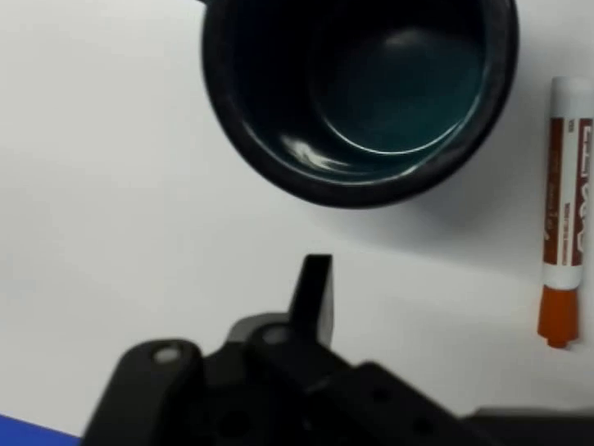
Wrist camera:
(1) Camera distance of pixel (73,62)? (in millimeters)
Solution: 321 mm
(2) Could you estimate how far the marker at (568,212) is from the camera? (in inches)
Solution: 9.7 in
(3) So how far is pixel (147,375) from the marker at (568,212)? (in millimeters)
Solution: 202 mm
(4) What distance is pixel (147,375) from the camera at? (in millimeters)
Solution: 107 mm
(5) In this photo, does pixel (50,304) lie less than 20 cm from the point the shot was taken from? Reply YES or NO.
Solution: NO
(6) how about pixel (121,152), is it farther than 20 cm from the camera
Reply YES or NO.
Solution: YES
